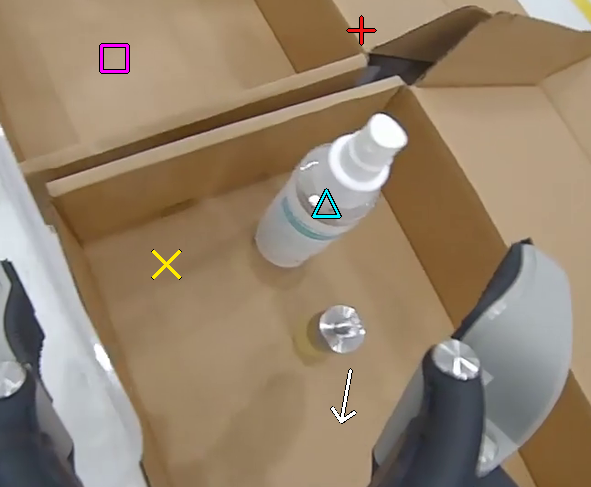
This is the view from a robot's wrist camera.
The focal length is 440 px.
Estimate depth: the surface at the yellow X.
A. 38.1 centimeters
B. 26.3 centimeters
B
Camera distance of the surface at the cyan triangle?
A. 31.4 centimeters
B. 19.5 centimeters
B
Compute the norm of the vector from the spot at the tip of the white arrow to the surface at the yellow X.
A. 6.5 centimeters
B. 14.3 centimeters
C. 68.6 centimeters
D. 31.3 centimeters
B
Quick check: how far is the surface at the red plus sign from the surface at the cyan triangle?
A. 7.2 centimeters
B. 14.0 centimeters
B
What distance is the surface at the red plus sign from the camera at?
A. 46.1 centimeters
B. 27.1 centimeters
B
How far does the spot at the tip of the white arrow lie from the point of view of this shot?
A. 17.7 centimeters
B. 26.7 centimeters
B
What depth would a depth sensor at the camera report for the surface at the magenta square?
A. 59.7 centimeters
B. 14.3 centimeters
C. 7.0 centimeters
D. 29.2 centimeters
D
